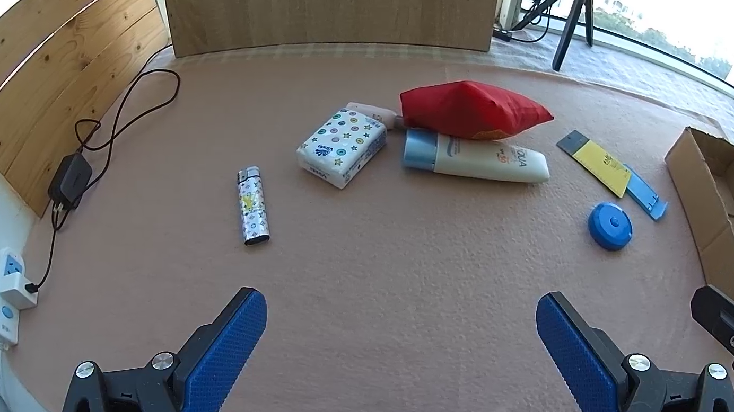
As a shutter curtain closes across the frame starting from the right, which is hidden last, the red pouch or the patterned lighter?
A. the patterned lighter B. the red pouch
A
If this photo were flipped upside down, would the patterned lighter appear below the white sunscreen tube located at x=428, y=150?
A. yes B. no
B
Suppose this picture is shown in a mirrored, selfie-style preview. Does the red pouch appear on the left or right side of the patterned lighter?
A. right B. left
B
